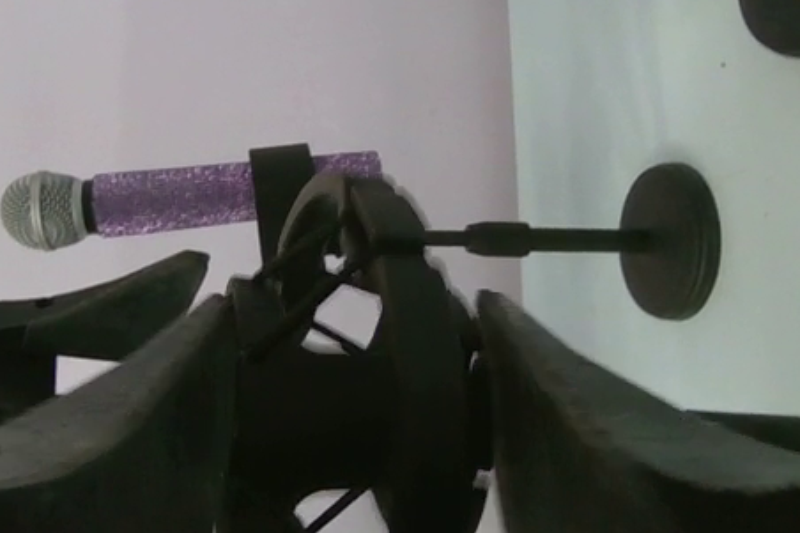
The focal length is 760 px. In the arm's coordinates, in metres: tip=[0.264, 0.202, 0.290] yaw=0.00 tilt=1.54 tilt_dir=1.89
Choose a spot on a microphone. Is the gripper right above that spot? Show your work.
Microphone: at (59, 208)
Spot straight below the gripper: right of the picture
Error right in the picture ≈ -0.297 m
Error up in the picture ≈ 0.137 m
Picture right, in the arm's axes = (cos(yaw), sin(yaw)) = (cos(0.00), sin(0.00)) = (1.000, 0.000)
Picture up, in the arm's axes = (-sin(yaw), cos(yaw)) = (0.000, 1.000)
Move = error right × picture right + error up × picture up = -0.297 × (1.000, 0.000) + 0.137 × (0.000, 1.000) = (-0.297, 0.137) m
Goal = tip + move = (0.264, 0.202) + (-0.297, 0.137) = (-0.033, 0.339) m
Distance to move = √((-0.297)² + 0.137²) = 0.327 m
Lined up (within 0.02 m)? 0.327 ≥ 0.02, so no
